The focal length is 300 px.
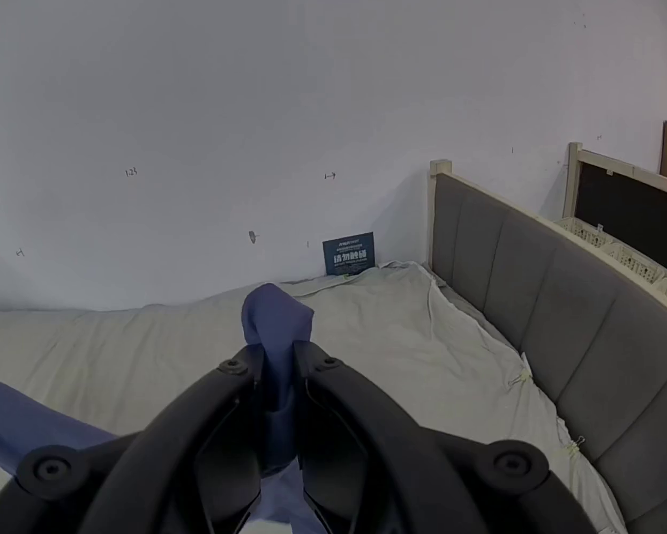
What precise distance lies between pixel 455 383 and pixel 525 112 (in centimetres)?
101.2

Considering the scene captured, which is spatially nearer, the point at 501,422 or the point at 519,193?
the point at 501,422

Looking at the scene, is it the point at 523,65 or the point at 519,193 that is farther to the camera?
the point at 519,193

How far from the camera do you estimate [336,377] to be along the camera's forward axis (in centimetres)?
8.7

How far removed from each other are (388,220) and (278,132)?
464 millimetres

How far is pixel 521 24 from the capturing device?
76.5 centimetres

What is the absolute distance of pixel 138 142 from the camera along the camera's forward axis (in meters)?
0.712

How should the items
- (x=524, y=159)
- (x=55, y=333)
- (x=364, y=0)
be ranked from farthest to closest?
(x=524, y=159) > (x=55, y=333) > (x=364, y=0)

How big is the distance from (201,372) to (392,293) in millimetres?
559

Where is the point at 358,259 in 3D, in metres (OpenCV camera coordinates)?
(0.088, -0.024, 1.065)

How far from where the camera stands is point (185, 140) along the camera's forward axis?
74.7 centimetres

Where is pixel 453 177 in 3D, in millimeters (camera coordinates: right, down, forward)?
(352, -243, 814)

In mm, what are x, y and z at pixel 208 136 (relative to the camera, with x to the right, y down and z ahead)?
(-354, -368, 758)

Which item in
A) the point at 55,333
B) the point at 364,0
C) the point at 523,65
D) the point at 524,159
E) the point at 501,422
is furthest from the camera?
the point at 524,159

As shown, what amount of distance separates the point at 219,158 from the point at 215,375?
2.775 ft

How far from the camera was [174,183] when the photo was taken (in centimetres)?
79.9

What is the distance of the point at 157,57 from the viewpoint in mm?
605

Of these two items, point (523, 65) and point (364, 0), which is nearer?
point (364, 0)

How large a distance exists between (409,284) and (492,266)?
288 millimetres

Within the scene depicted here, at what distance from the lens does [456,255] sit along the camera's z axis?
2.713 feet

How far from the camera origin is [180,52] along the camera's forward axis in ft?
2.027

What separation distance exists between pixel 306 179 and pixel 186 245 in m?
0.444

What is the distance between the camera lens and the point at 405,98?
83.1cm
